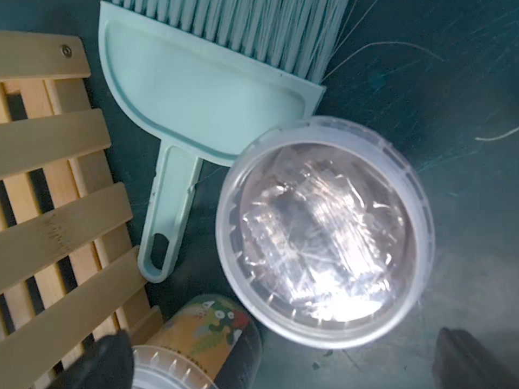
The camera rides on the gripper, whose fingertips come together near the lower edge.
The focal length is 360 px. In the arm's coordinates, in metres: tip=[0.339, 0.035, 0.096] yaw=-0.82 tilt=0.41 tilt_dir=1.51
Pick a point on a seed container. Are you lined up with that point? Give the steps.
Seed container: at (324, 232)
Where the gripper would land: (303, 303)
Gap right in the image ≈ 0.006 m
Gap up in the image ≈ 0.024 m
Image right, in the arm's axes = (cos(yaw), sin(yaw)) = (cos(-0.82), sin(-0.82)) = (0.682, -0.731)
Image up, in the arm's axes = (-sin(yaw), cos(yaw)) = (0.731, 0.682)
Move = gap right × image right + gap up × image up = 0.006 × (0.682, -0.731) + 0.024 × (0.731, 0.682) = (0.022, 0.012) m
Target = tip + move = (0.339, 0.035) + (0.022, 0.012) = (0.361, 0.047) m
Distance to move = √(0.022² + 0.012²) = 0.025 m
Lined up (within 0.02 m)? 0.025 ≥ 0.02, so no
